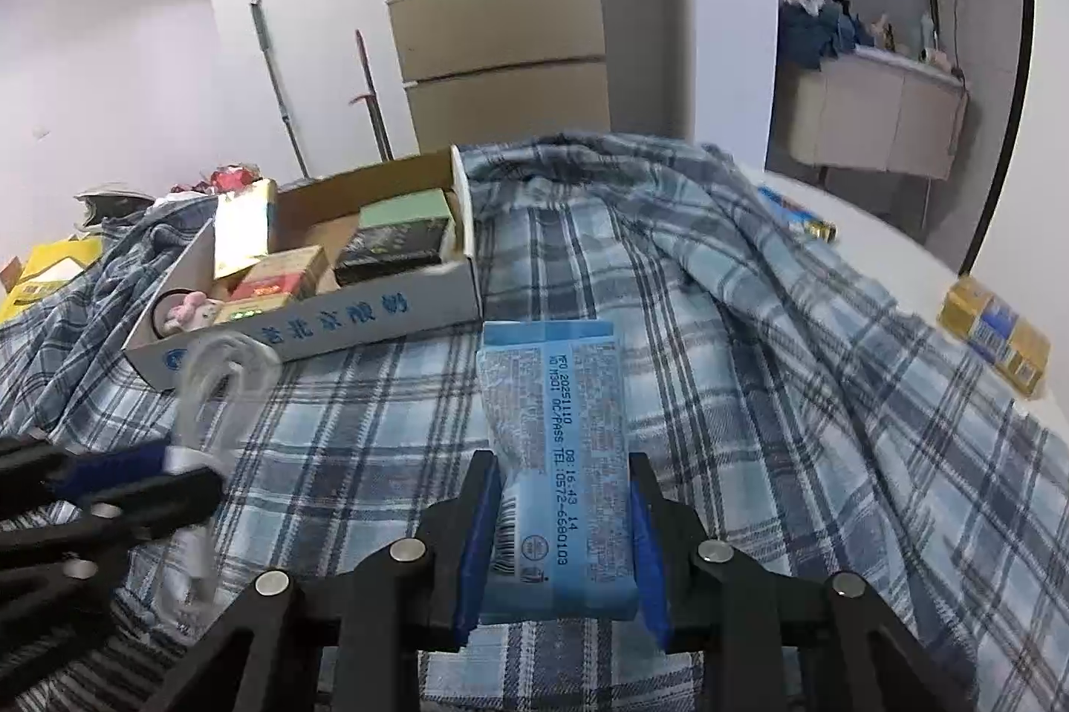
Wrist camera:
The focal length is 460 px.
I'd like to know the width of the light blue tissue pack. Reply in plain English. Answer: Around 1.2 inches, I'd say.
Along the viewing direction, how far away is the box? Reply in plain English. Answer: I'd estimate 8.9 inches.
